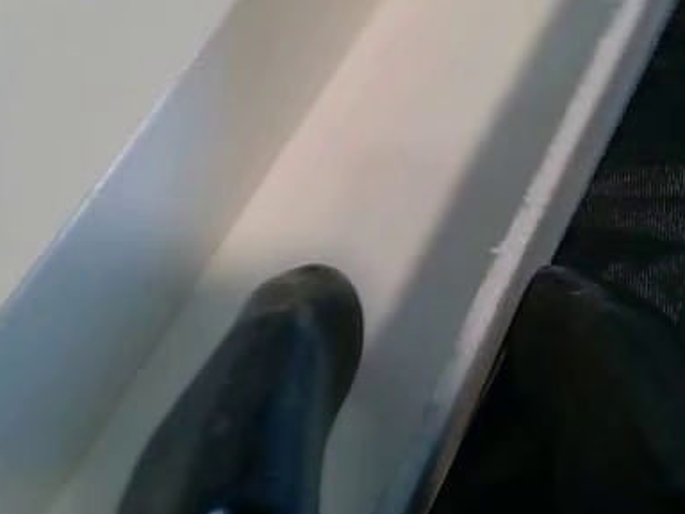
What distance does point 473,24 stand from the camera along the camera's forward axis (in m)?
0.140

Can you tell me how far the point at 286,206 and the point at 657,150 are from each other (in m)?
0.067

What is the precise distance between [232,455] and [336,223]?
7.4cm

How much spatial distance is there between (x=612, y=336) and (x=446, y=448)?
0.081ft

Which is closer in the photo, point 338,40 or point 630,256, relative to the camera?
point 630,256

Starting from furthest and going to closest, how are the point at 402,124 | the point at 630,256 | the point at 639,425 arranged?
the point at 402,124 > the point at 630,256 > the point at 639,425

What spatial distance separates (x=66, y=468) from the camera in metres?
0.125

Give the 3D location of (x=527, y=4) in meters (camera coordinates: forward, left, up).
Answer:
(0.138, -0.036, 0.049)

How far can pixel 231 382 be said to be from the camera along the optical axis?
7.0cm

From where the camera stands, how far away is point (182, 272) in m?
0.133

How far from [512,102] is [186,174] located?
0.060 metres

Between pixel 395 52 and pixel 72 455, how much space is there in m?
0.096

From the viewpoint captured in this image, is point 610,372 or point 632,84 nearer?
point 610,372

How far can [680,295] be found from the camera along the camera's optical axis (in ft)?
0.325

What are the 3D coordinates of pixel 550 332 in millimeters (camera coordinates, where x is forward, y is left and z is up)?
(85, -25, -9)

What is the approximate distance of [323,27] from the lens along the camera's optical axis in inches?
5.68

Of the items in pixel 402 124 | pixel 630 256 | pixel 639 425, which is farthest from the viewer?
pixel 402 124

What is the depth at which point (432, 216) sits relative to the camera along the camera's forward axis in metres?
0.125

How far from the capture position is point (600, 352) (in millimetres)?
75

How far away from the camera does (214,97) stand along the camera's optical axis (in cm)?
13.2

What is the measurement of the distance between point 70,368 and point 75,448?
15 mm

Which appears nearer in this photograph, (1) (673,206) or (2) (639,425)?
(2) (639,425)

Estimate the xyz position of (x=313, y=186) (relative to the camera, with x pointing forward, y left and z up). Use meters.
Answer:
(0.138, 0.005, 0.013)
